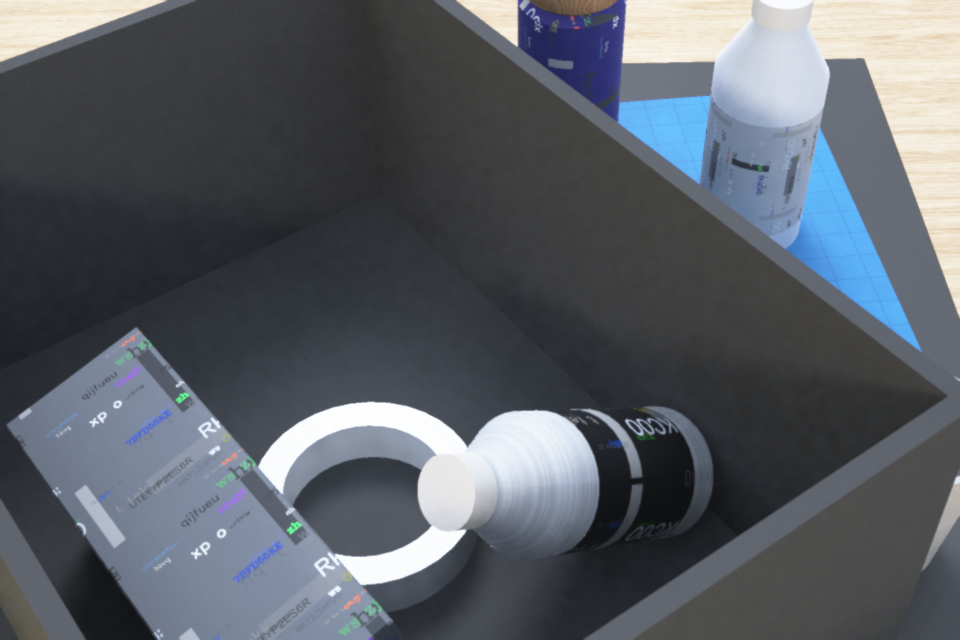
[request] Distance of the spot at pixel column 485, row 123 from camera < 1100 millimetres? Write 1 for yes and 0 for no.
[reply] 1
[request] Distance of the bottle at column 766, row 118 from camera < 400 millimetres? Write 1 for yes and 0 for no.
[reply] 0
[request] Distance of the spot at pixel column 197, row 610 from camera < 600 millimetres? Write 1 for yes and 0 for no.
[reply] 1
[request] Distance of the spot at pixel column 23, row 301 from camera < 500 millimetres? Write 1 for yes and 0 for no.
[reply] 0
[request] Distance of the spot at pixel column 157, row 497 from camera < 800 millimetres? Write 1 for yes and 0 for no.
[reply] 1
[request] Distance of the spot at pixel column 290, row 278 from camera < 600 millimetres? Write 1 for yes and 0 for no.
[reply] 0
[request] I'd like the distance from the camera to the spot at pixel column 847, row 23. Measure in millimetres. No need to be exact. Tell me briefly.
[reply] Approximately 2092 millimetres.
